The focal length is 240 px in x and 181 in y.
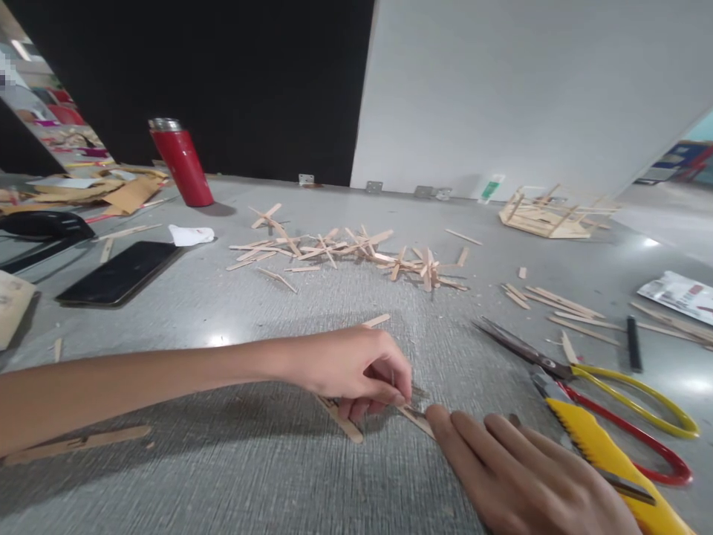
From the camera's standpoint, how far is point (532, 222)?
24.99 inches

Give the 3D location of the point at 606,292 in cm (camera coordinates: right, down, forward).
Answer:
(41.4, 5.5, 43.3)

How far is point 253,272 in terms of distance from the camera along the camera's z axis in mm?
370

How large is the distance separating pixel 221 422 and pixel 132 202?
1.972 feet

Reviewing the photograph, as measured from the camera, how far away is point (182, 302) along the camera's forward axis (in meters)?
0.30

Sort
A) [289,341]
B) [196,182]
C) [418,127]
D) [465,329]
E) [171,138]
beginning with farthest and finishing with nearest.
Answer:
[418,127]
[196,182]
[171,138]
[465,329]
[289,341]

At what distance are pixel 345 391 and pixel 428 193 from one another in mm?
770

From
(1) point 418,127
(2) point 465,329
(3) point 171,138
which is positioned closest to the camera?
(2) point 465,329

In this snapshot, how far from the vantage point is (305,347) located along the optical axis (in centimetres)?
18.8

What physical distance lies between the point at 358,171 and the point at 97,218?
0.65 metres

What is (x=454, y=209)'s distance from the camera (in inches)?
27.81

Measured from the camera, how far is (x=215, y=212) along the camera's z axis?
532 mm

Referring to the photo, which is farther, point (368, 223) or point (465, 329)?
point (368, 223)

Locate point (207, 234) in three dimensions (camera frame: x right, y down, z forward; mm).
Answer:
(-276, -81, 424)

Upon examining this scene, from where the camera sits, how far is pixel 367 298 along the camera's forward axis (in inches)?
13.90

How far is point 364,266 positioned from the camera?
1.369 feet

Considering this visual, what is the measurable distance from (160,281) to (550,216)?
2.960 ft

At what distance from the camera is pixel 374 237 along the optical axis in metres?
0.44

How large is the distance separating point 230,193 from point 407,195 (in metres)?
0.53

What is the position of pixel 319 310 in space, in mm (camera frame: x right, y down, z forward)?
(-51, 76, 323)

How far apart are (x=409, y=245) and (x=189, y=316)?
1.339 ft

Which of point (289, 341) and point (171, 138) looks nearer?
point (289, 341)

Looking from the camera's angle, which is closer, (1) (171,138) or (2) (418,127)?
(1) (171,138)
